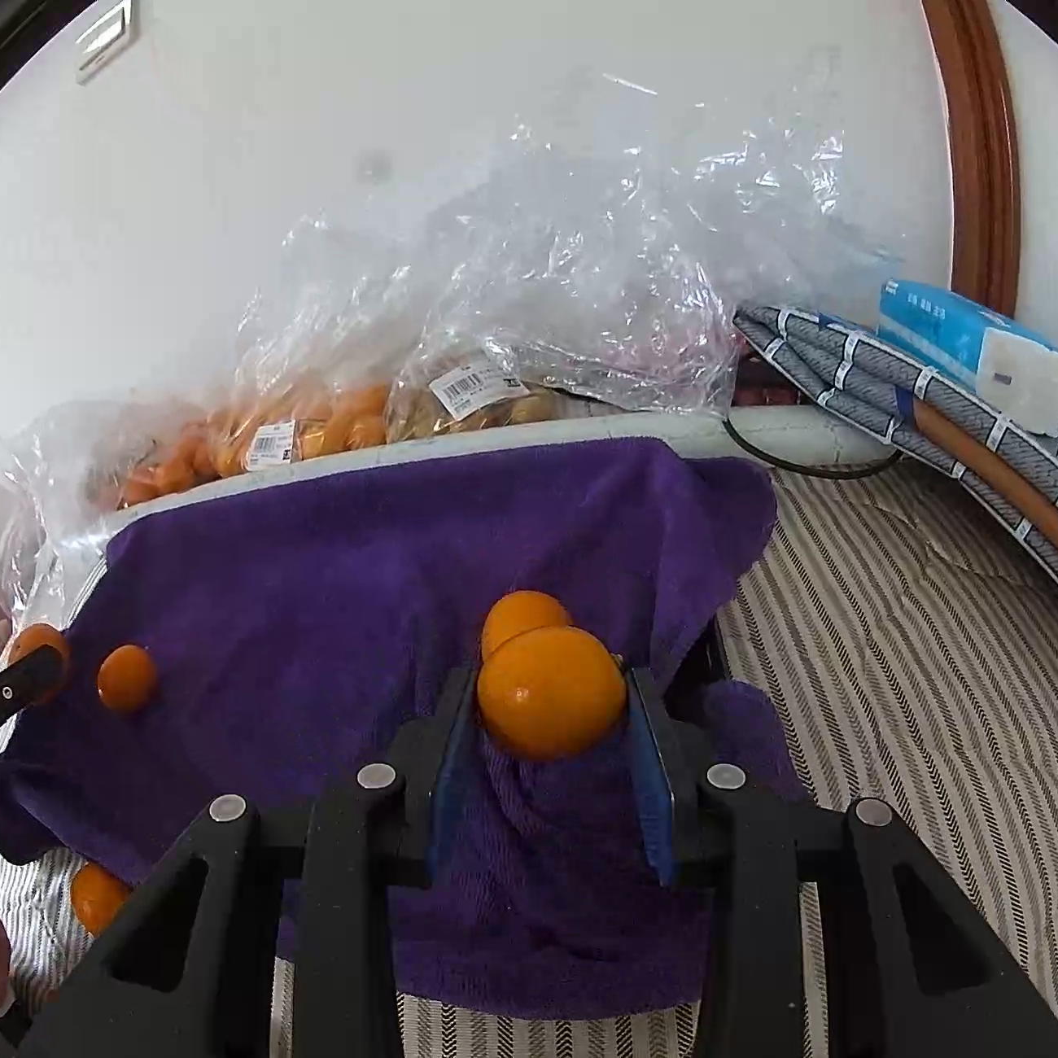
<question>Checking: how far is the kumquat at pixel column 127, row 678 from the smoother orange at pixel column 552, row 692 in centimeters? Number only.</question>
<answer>20.9</answer>
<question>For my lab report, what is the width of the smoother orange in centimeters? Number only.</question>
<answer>3.2</answer>
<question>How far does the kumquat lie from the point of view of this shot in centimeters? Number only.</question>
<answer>16.5</answer>
